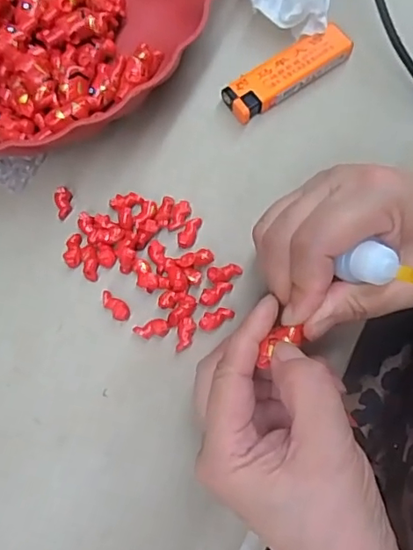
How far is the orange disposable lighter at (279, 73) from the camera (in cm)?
31.4
